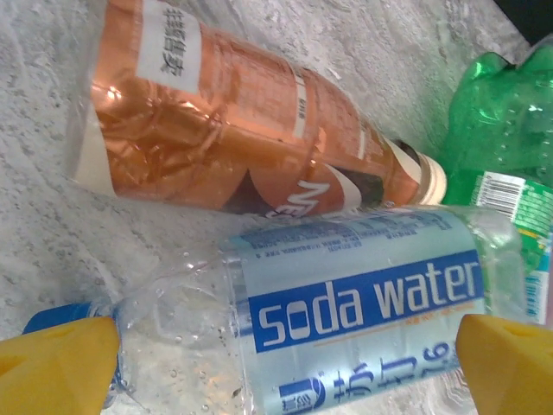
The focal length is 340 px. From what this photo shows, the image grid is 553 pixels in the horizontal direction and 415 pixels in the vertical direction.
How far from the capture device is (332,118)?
11.0 cm

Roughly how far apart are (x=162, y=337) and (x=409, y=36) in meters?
0.213

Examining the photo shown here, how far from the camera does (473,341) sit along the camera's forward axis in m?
0.085

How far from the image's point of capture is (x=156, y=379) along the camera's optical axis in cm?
9.4

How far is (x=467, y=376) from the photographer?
0.290ft

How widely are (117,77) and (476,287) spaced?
11.8 centimetres

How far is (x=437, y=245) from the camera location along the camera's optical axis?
0.354 ft

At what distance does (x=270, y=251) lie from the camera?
0.333 feet

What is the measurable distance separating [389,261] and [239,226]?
0.071 metres

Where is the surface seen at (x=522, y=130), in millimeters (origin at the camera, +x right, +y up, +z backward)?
(116, 37, -160)

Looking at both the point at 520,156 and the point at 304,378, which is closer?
the point at 304,378

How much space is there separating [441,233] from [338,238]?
3.4cm

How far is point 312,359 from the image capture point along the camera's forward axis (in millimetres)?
97

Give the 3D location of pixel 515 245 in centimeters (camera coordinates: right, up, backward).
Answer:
(8.2, -1.3, -11.7)

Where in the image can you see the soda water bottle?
(346, 303)

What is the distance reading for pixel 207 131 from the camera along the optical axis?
0.272 ft

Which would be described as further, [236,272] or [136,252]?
[136,252]

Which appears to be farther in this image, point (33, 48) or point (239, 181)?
point (33, 48)
